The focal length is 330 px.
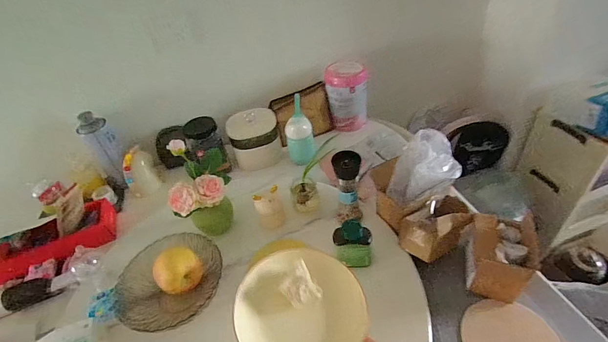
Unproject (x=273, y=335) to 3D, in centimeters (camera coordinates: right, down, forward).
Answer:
(-4.7, 25.5, 51.5)

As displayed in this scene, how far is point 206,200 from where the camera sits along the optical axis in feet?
2.326

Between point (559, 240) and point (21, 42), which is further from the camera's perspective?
point (559, 240)

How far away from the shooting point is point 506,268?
2.058 feet

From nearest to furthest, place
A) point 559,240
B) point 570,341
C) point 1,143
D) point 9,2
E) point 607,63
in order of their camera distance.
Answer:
point 570,341
point 9,2
point 1,143
point 607,63
point 559,240

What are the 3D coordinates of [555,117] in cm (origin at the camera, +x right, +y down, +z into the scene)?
(85.1, -18.3, 112.9)

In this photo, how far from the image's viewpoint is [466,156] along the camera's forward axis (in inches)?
51.67

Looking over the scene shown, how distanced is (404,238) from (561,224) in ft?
3.012

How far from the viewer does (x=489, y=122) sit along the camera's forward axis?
1269 millimetres

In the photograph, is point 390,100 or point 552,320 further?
point 390,100

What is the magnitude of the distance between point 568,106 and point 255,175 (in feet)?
3.389

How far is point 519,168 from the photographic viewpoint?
1292mm

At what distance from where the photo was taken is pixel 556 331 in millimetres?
588

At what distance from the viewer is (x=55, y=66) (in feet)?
2.929

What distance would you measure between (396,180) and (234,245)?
1.632 ft

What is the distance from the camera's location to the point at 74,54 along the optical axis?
3.002 feet

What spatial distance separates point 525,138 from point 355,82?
0.724 metres

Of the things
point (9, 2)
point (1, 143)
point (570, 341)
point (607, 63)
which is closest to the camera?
point (570, 341)

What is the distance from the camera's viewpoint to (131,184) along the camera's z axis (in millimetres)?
991

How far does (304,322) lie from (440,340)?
0.834 feet

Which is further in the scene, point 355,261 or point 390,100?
point 390,100

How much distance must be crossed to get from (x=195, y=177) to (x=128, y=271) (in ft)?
0.789

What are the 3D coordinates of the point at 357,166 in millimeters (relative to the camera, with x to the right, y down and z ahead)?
(109, -8, 683)
